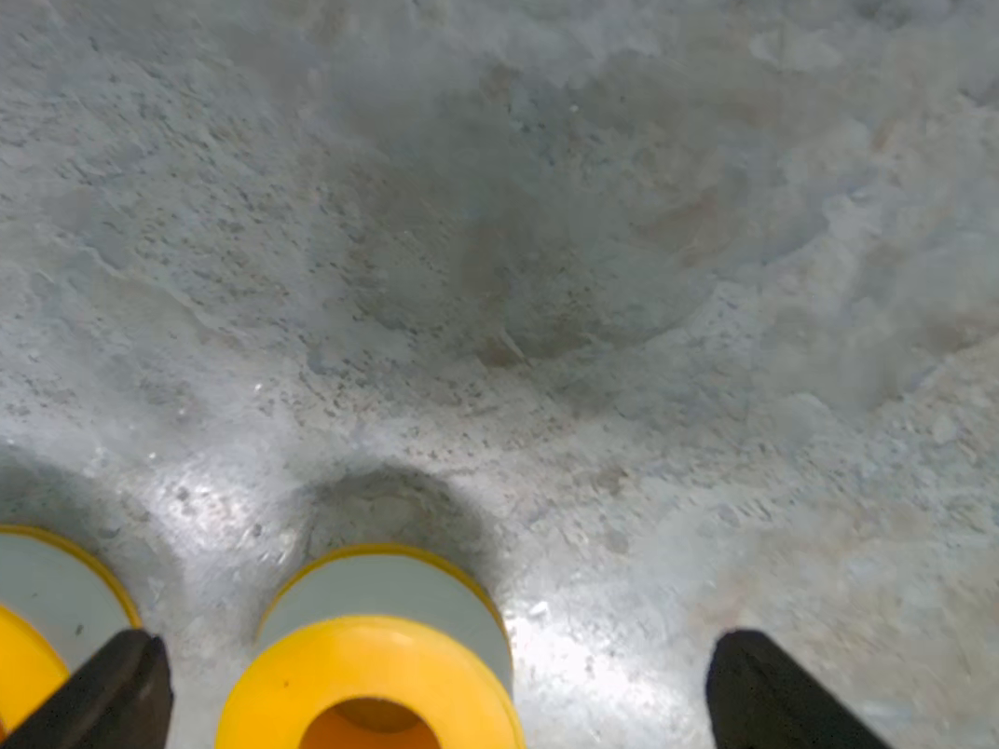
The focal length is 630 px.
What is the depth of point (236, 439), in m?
0.140
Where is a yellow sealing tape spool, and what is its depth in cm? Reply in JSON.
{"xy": [371, 734], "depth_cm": 13.5}
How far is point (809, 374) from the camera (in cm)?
13.4
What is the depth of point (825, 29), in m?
0.125
